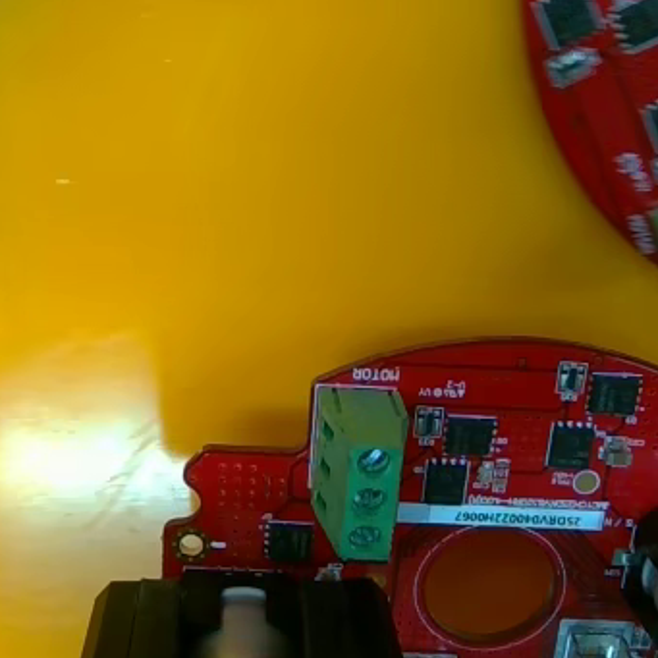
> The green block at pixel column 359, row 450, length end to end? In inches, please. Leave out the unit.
0.9
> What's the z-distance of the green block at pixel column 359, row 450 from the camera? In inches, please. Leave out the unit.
3.6
